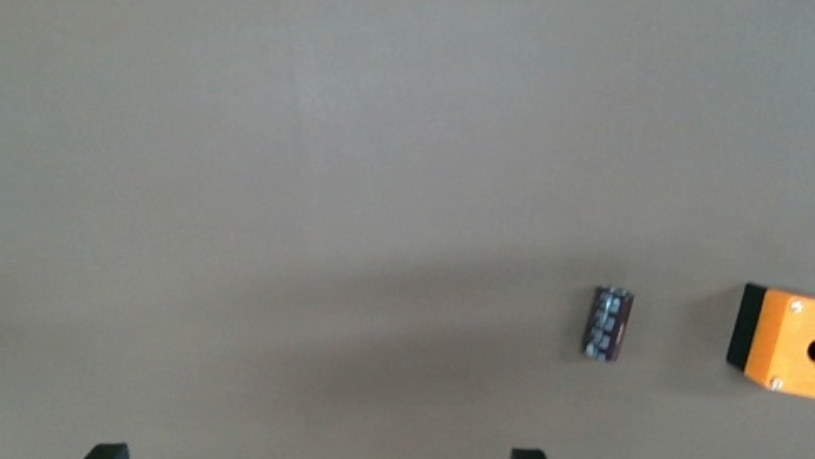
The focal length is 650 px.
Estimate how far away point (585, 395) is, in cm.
59.5
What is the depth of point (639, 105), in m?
0.56
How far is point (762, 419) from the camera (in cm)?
59.3
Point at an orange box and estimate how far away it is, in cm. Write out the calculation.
Location: (795, 343)
Opposite edges: (789, 392), (810, 297)
Apparent size = sqrt((810 - 789)^2 + (392 - 297)^2) = 97 px
Physical size ≈ 8.0 cm
Depth = focal length * physical size / apparent size = 650 * 8.0 / 97 = 53.6 cm
